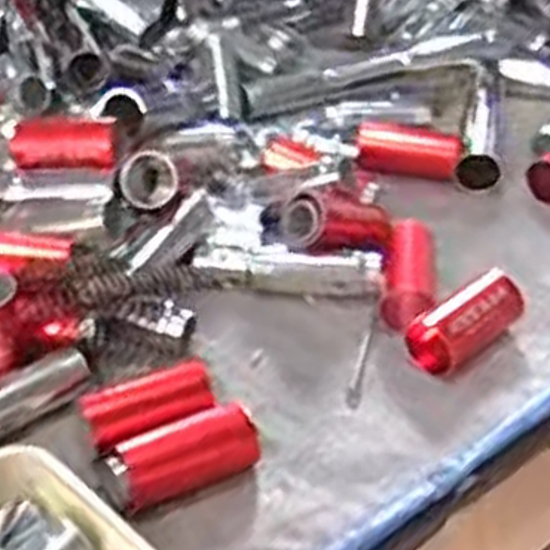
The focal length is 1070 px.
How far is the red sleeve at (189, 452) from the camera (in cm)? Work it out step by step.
Endpoints: (104, 486), (256, 427)
Real size ≈ 7.4 cm
Size in pixels = sqrt((256 - 104)^2 + (486 - 427)^2) = 163 px
Distance = focal length * real size / size in pixels = 1070 * 7.4 / 163 = 48.6 cm
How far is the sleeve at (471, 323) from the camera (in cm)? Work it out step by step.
Endpoints: (411, 360), (519, 289)
Real size ≈ 6.5 cm
Size in pixels = sqrt((519 - 411)^2 + (360 - 289)^2) = 129 px
Distance = focal length * real size / size in pixels = 1070 * 6.5 / 129 = 53.9 cm
